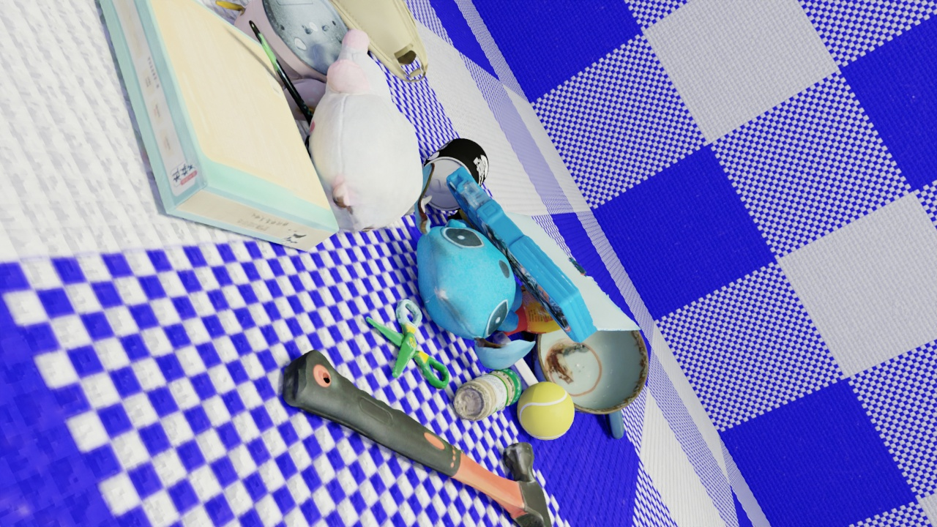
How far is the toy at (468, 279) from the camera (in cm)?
72.9
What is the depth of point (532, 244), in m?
0.77
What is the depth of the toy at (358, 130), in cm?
60.3
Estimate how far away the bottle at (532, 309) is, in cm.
86.6
